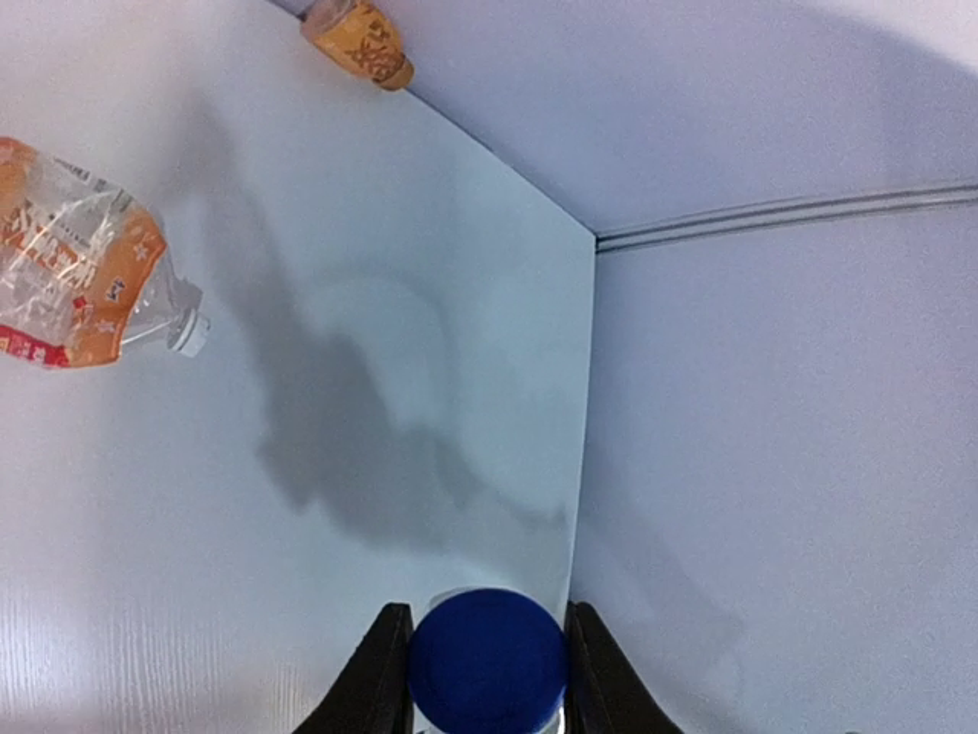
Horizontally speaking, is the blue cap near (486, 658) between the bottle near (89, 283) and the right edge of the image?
yes
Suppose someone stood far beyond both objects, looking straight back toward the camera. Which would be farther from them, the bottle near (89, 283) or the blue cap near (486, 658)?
the blue cap
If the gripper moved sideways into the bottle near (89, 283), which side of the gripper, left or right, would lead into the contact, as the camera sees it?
left
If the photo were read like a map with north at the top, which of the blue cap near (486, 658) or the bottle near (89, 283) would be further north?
the bottle
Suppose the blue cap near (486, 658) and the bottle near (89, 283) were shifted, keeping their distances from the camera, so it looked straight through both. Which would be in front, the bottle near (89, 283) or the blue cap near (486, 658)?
the blue cap
